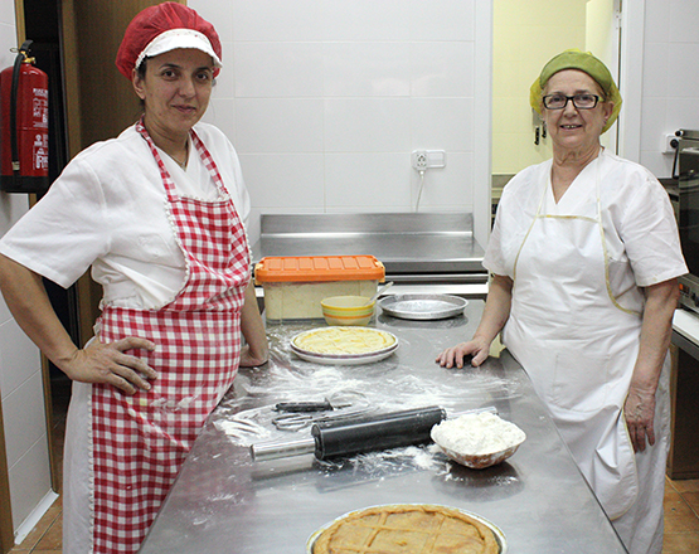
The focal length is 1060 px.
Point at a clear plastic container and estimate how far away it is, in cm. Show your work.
Position in the image: (314, 282)
Opposite edges: (265, 291), (384, 270)
Size in pixels = √((384 - 265)² + (291 - 270)²) = 121 px
True size ≈ 34.9 cm
Distance = focal length · true size / size in pixels = 1060 · 34.9 / 121 = 305.7 cm
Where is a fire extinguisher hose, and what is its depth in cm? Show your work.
Position in the image: (14, 105)
Opposite edges: (13, 173), (24, 42)
Size in pixels = √((24 - 13)² + (173 - 42)²) = 131 px
True size ≈ 41.7 cm
Distance = focal length · true size / size in pixels = 1060 · 41.7 / 131 = 337.4 cm
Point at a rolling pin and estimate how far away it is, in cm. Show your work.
Position in the image: (357, 435)
Opposite edges: (251, 452), (445, 417)
Size in pixels = √((445 - 251)² + (452 - 417)²) = 197 px
True size ≈ 40.5 cm
Distance = focal length · true size / size in pixels = 1060 · 40.5 / 197 = 217.9 cm
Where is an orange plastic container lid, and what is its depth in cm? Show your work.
Position in the image: (319, 268)
Opposite edges: (255, 270), (384, 268)
Size in pixels = √((384 - 255)² + (270 - 268)²) = 129 px
True size ≈ 37.1 cm
Distance = focal length · true size / size in pixels = 1060 · 37.1 / 129 = 304.9 cm
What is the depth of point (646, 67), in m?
4.524
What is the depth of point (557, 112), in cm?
273.5
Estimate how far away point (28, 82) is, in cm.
335.3
